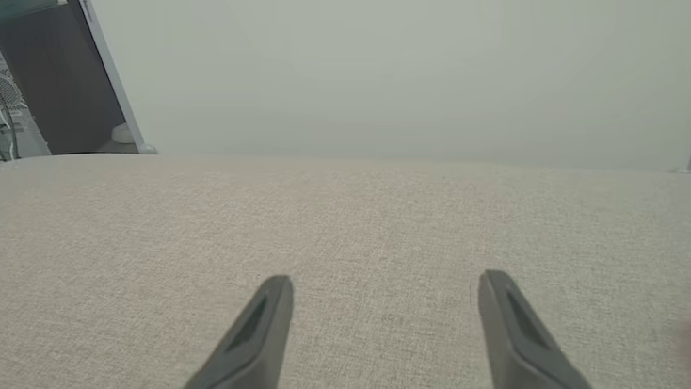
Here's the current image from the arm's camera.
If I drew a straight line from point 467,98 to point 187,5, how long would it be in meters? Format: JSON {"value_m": 0.47}
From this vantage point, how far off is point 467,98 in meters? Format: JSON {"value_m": 0.70}
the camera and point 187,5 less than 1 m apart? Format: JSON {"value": true}
